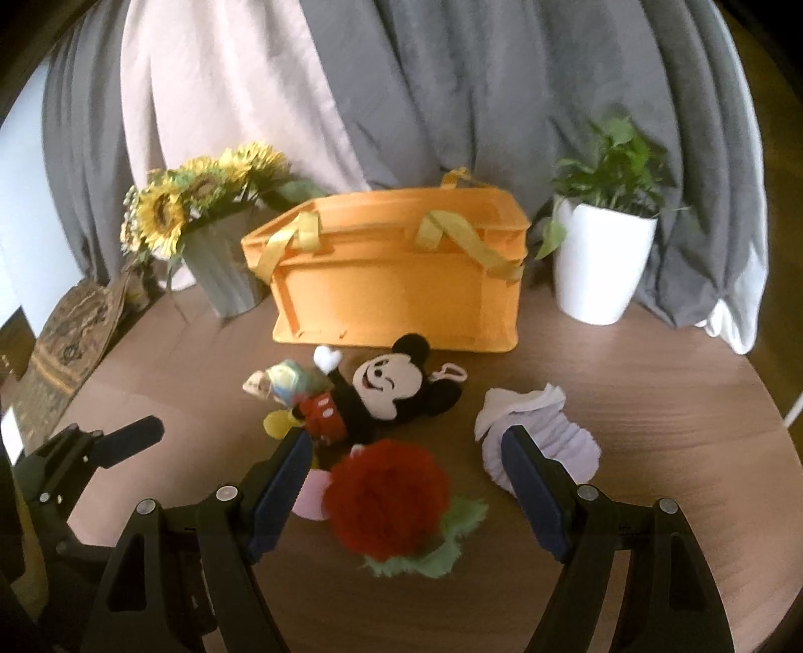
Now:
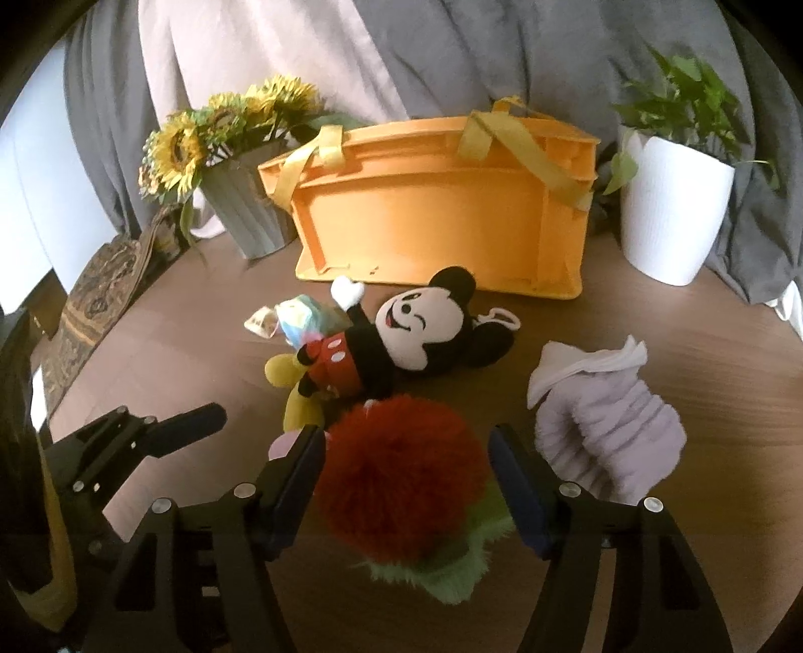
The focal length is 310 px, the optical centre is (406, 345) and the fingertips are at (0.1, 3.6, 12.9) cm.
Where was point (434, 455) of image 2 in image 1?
[415, 479]
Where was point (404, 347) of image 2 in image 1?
[379, 403]
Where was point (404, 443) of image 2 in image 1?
[393, 472]
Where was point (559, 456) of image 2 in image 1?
[501, 475]
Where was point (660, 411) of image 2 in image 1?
[576, 434]
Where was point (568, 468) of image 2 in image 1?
[507, 484]
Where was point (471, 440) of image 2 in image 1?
[438, 467]
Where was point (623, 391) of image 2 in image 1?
[546, 422]
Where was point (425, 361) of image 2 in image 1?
[395, 413]
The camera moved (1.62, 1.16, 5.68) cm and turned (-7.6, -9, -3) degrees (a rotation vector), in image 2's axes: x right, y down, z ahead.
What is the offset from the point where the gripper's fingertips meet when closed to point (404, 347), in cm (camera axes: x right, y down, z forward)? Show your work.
Same point in image 1: (379, 403)
Lens distortion: small
Without the rotation = (379, 403) rotated by (7.6, 9, 3) degrees = (426, 361)
Shift in x = 426 - 404 = 22 px
Pixels from centre = 426 - 406 = 20 px
Depth = (focal length × move right - pixels from centre × move ahead) / shift = (310 × 1.62 - 20 × 5.68) / 22 = (502.2 - 113.6) / 22 = 388.6 / 22 = 17.7 cm
Right of the camera = (x - centre x) × depth / focal length = (404 - 406) × 17.7 / 310 = -0.1 cm
Down from the camera = (y - centre y) × depth / focal length = (347 - 345) × 17.7 / 310 = 0.1 cm
Offset = (right, down, depth) - fingertips = (-0.1, 0.1, 17.7) - (0.1, 3.6, 12.9) = (-0.2, -3.5, 4.8) cm
Would closing now pinch that exact spot? no
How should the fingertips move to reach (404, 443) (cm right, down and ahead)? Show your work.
Same point in image 1: (393, 472)
Lens distortion: small
Without the rotation = (393, 472) rotated by (7.6, 9, 3) degrees = (436, 427)
Shift in x = 436 - 404 = 32 px
Pixels from centre = 436 - 406 = 30 px
Depth = (focal length × move right - pixels from centre × move ahead) / shift = (310 × 1.62 - 30 × 5.68) / 32 = (502.2 - 170.4) / 32 = 331.8 / 32 = 10.4 cm
Right of the camera = (x - centre x) × depth / focal length = (404 - 406) × 10.4 / 310 = -0.1 cm
Down from the camera = (y - centre y) × depth / focal length = (443 - 345) × 10.4 / 310 = 3.3 cm
Offset = (right, down, depth) - fingertips = (-0.1, 3.3, 10.4) - (0.1, 3.6, 12.9) = (-0.2, -0.3, -2.5) cm
Would closing now pinch that exact spot? yes
